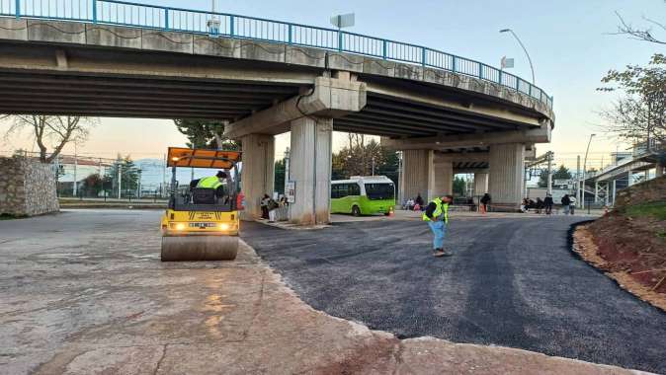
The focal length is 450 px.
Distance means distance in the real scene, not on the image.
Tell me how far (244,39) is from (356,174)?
42.5 m

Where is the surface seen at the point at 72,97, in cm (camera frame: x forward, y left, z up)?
(2159, 1260, 437)

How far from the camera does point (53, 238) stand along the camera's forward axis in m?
15.8

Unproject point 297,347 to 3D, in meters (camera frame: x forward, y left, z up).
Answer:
(4.90, 0.39, -1.76)

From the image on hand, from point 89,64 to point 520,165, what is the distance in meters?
28.6

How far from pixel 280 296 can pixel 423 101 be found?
58.8 feet

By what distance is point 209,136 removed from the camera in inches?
1559

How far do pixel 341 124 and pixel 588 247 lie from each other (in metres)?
21.2

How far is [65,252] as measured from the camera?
12258mm

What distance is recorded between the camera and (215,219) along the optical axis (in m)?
10.3

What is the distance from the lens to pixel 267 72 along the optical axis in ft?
61.2

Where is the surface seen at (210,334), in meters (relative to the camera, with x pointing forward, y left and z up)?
(5.32, 1.45, -1.75)

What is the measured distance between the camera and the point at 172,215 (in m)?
10.0

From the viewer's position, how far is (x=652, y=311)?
6.32 metres

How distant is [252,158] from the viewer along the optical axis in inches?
1055

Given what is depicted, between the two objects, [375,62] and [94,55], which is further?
[375,62]

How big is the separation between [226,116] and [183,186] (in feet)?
55.8

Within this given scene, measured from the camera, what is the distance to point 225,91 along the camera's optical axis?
20688 millimetres

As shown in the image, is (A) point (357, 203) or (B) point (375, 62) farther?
(A) point (357, 203)

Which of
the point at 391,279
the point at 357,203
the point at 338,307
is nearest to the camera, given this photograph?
the point at 338,307

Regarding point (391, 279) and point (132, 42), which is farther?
point (132, 42)

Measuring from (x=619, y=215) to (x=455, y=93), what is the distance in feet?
38.4

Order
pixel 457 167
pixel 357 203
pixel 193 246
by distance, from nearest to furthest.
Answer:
1. pixel 193 246
2. pixel 357 203
3. pixel 457 167
